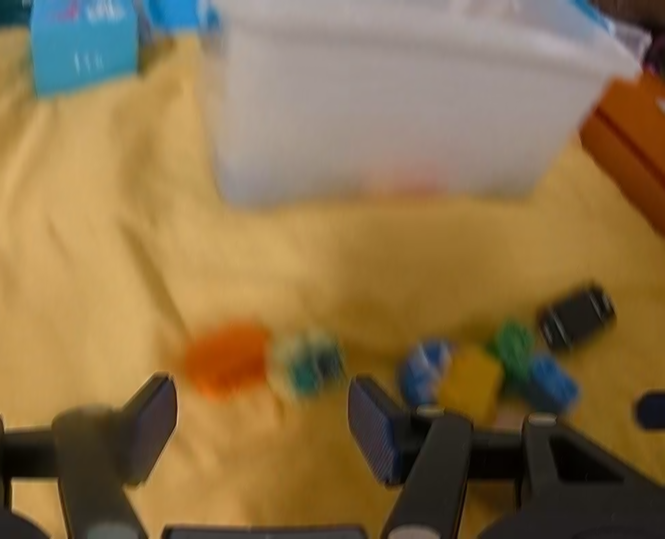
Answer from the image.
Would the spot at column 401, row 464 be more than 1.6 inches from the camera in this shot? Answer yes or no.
Yes
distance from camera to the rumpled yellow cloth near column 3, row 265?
8.2 inches
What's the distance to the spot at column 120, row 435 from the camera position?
3.5 inches
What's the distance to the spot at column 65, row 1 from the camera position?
12.1 inches
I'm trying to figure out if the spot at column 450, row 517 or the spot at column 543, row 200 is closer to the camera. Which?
The spot at column 450, row 517
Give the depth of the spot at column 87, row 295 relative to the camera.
8.2 inches
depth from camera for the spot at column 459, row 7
14.9 inches
